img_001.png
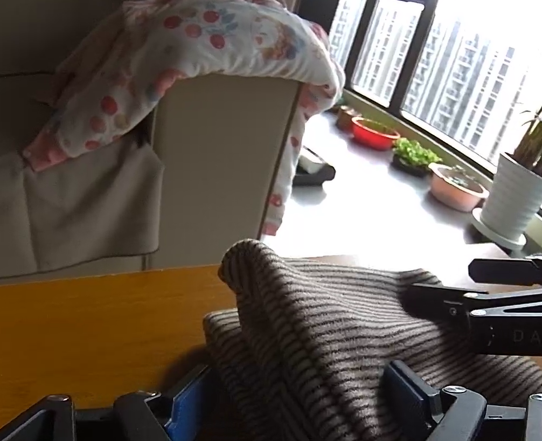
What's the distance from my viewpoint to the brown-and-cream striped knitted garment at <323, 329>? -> Its depth is about 13.6cm.
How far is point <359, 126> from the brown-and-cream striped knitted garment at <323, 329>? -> My estimate is 263.4cm.
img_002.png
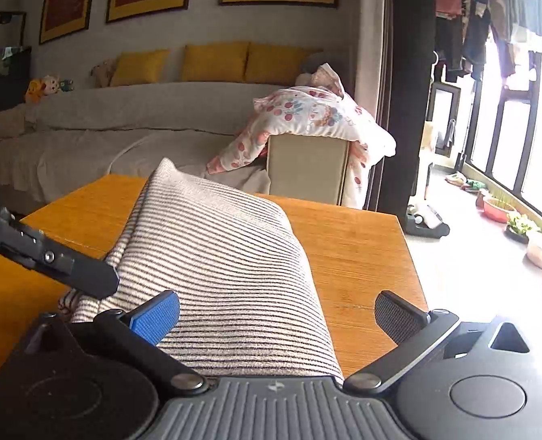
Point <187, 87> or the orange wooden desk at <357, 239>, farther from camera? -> I'd go with point <187, 87>.
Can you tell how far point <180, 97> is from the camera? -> The camera is 156.7cm from point <180, 97>.
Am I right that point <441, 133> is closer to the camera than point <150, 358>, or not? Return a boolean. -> False
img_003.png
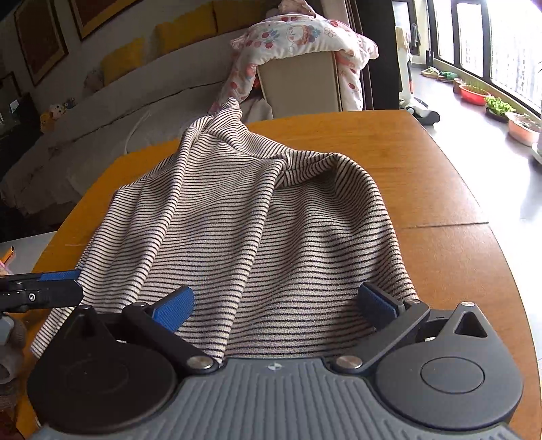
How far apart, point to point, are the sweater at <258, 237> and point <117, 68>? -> Roughly 193.7cm in a straight line.
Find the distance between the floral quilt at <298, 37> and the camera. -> Somewhere near 55.1cm.
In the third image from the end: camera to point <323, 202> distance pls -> Roughly 172.3cm.
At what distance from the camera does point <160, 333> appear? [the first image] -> I'd estimate 21.1cm.
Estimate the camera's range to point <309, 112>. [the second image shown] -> Roughly 81.2cm.
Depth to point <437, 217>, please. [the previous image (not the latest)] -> Around 174.4cm.
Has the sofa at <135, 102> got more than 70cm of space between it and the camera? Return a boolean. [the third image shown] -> True
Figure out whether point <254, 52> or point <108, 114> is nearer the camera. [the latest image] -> Point <254, 52>.
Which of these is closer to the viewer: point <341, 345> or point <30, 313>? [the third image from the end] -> Point <341, 345> is closer to the camera.
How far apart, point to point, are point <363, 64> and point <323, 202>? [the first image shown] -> It comes to 204.9cm.
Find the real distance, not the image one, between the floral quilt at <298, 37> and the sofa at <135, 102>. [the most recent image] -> Roughly 131.1cm in a straight line.
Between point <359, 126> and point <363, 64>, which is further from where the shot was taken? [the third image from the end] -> Point <363, 64> sits farther back.
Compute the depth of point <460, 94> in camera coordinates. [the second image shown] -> Looks like 311.7cm.
